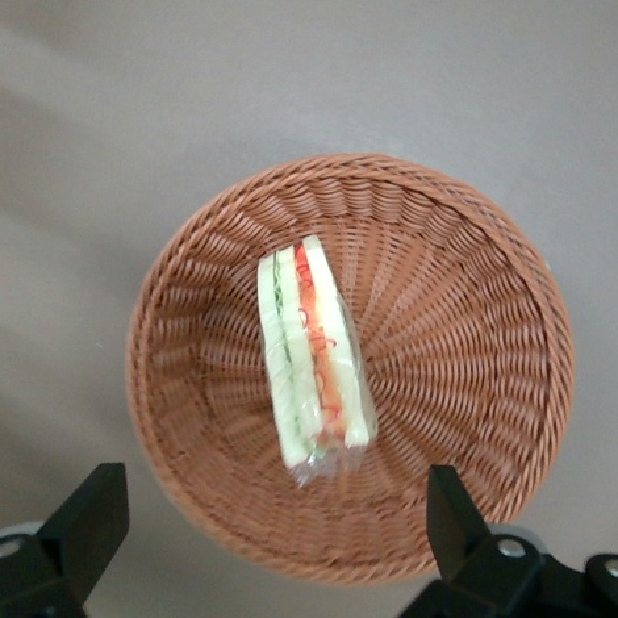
**Question:** From the tips of the fingers, how far forward along the approach axis is the basket at x=462, y=383?
[A] 2.1 cm [B] 20.2 cm [C] 9.5 cm [D] 4.5 cm
**Answer:** B

**Question:** Distance of the sandwich at x=312, y=363 from the lens?
[A] 51.8 cm [B] 15.9 cm [C] 28.7 cm
**Answer:** C

**Question:** sideways and vertical correction to aim the gripper at the sandwich at x=312, y=363? (in cm)
**Answer:** 0.9 cm right, 0.1 cm up

**Question:** How far apart sideways are the gripper tips and the basket at x=462, y=383, and in what direction?
[A] 11.7 cm right [B] 11.7 cm left
**Answer:** A

